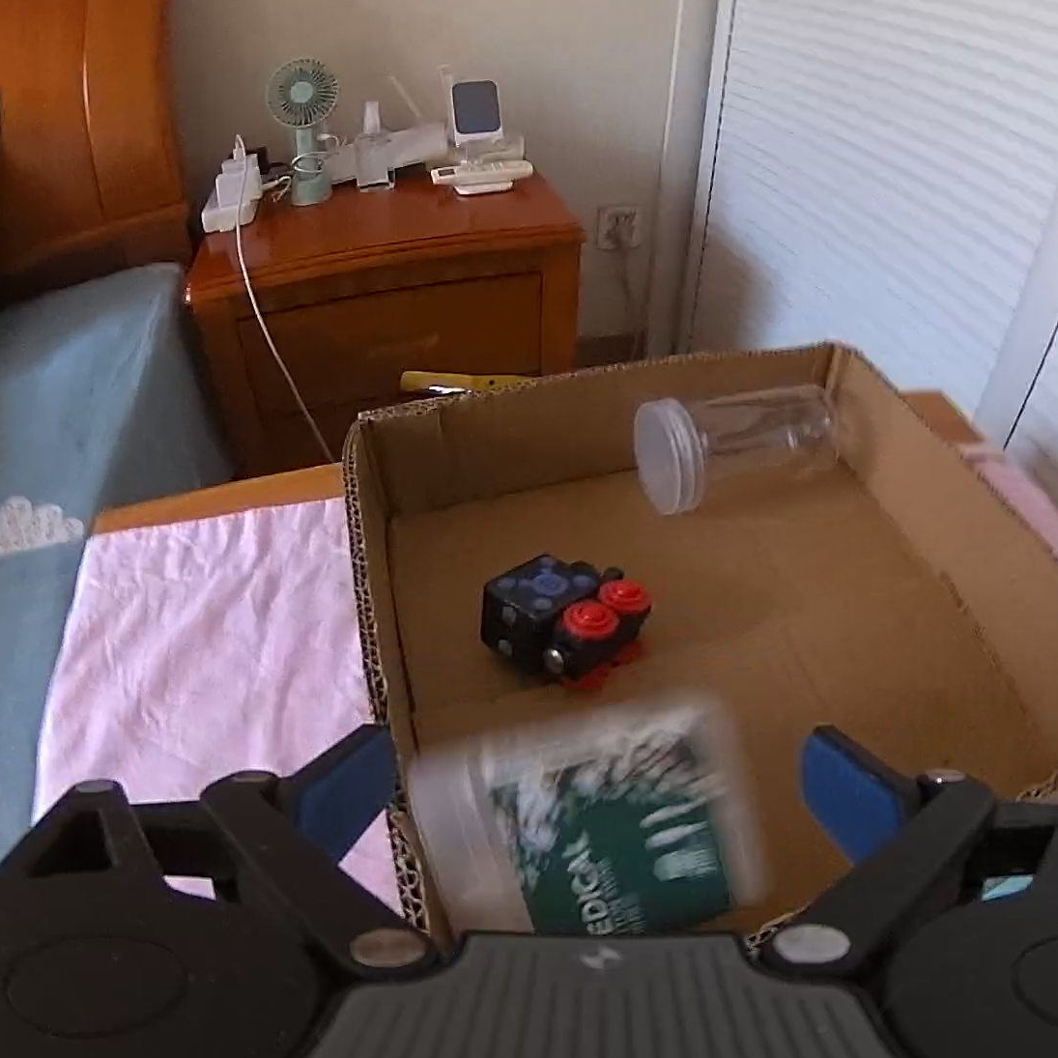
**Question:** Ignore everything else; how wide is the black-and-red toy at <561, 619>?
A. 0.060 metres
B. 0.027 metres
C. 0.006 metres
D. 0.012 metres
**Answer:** A

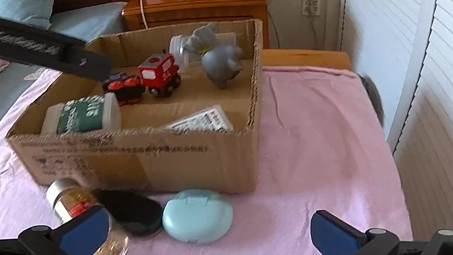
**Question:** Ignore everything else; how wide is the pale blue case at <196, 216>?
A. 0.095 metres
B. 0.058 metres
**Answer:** B

